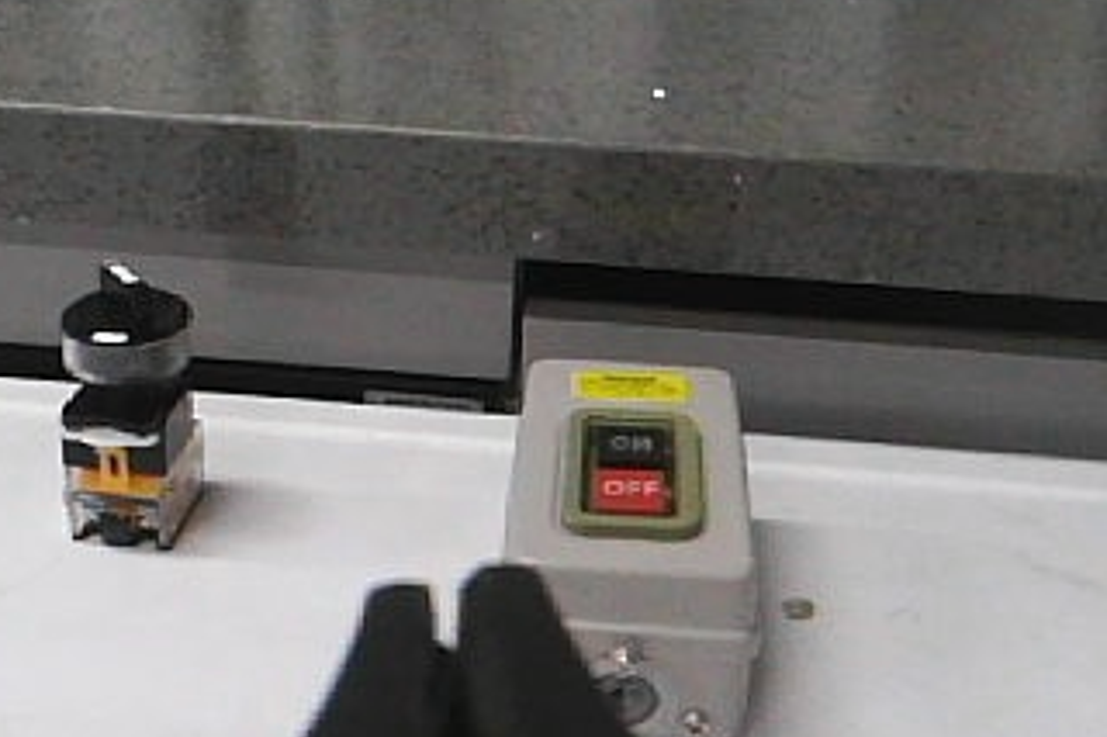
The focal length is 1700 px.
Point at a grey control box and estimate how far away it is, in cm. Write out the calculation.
Location: (631, 586)
Opposite edges: (506, 551), (759, 551)
Apparent span = 759 − 506 = 253 px
Actual span ≈ 5.6 cm
Distance = focal length × actual span ÷ apparent span = 1700 × 5.6 ÷ 253 = 37.6 cm
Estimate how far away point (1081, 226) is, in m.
0.48
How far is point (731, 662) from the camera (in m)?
0.38
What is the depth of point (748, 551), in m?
0.38
